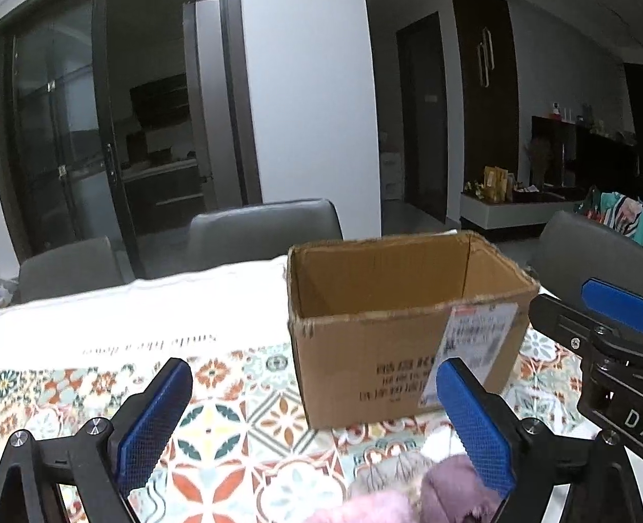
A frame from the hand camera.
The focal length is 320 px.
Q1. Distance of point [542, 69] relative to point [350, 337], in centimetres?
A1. It's about 343.9 cm.

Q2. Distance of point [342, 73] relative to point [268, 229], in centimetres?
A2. It's about 99.3 cm.

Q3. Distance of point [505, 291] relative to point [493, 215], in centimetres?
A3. It's about 221.1 cm.

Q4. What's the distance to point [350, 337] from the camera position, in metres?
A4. Close to 0.238 m.

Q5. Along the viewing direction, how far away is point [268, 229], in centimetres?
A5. 72.2 cm, roughly.

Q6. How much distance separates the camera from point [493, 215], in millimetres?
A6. Looks like 2161 mm.

